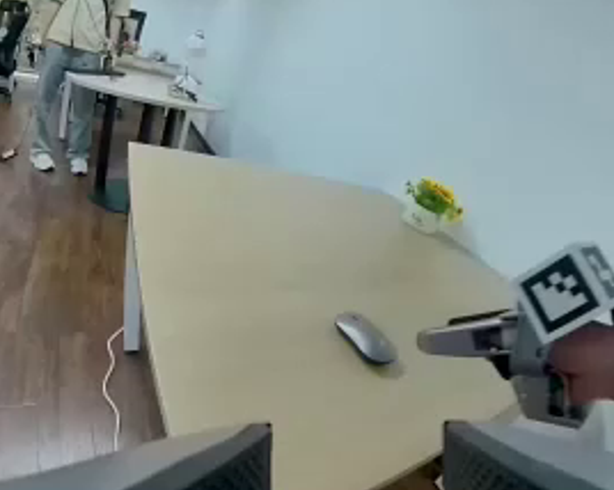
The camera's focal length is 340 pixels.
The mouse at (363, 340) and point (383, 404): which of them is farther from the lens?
The mouse at (363, 340).
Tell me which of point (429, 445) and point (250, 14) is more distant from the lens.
Point (250, 14).
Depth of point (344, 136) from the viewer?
1757 mm.
